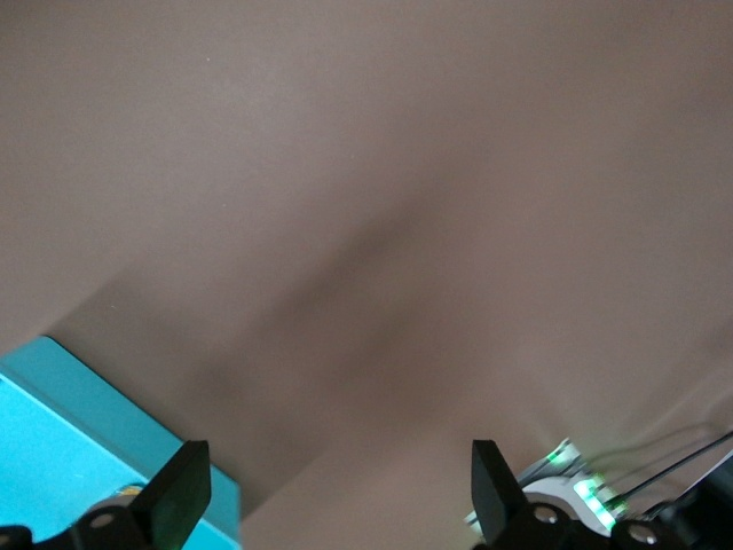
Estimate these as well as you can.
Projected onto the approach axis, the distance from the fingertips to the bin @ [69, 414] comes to 24.1cm.
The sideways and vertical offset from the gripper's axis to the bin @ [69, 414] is 27.2cm left and 8.5cm down.
